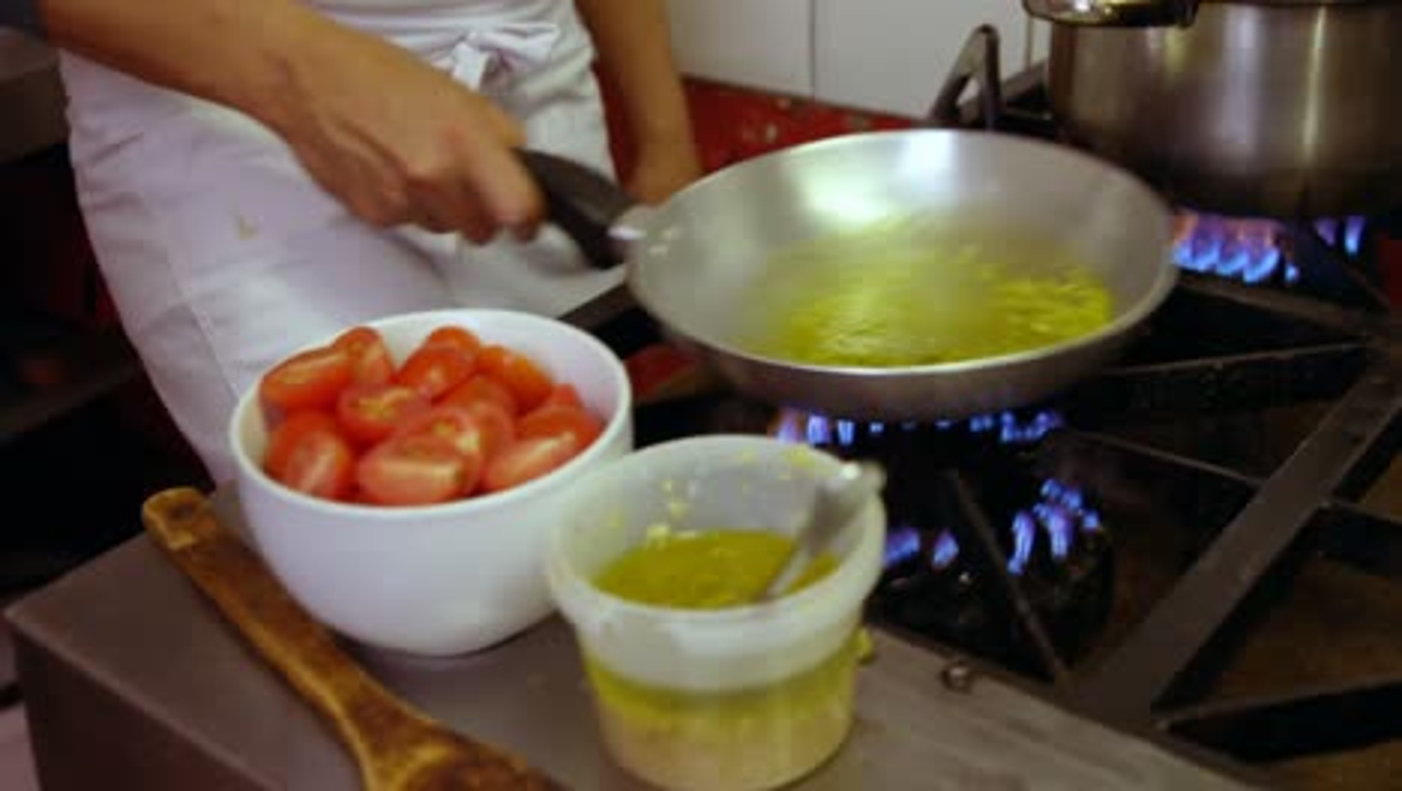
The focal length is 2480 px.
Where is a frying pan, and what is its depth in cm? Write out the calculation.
Pixel: (852, 196)
Edges: (552, 220), (1175, 268)
Apparent span = sqrt((1175 - 552)^2 + (268 - 220)^2) = 625 px
True span: about 31.0 cm
Depth = focal length * true span / apparent span = 2480 * 31.0 / 625 = 123.0 cm
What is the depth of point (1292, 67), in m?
1.184
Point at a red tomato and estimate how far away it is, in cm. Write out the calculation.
Pixel: (414, 471)
Edges: (357, 474), (480, 468)
Apparent span = sqrt((480 - 357)^2 + (474 - 468)^2) = 123 px
True span: about 4.8 cm
Depth = focal length * true span / apparent span = 2480 * 4.8 / 123 = 96.8 cm
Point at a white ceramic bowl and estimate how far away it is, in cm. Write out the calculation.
Pixel: (432, 543)
Edges: (304, 603), (627, 379)
Apparent span = sqrt((627 - 304)^2 + (603 - 379)^2) = 393 px
True span: about 15.5 cm
Depth = focal length * true span / apparent span = 2480 * 15.5 / 393 = 97.8 cm
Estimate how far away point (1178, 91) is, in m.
1.223
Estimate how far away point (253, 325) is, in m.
1.388
